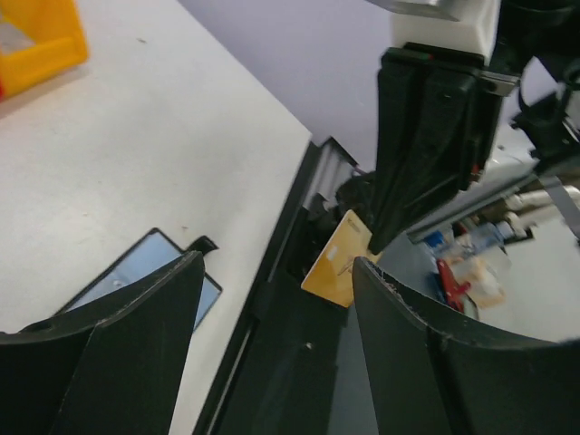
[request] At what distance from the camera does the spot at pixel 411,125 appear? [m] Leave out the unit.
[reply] 0.225
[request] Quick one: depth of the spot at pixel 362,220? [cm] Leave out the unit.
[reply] 24.9
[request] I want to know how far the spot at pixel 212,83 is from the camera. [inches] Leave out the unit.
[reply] 23.5
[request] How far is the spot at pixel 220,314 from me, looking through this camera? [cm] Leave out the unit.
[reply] 39.2
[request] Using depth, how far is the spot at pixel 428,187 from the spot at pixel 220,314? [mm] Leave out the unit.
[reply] 259
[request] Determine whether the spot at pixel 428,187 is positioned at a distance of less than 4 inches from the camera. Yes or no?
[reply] no
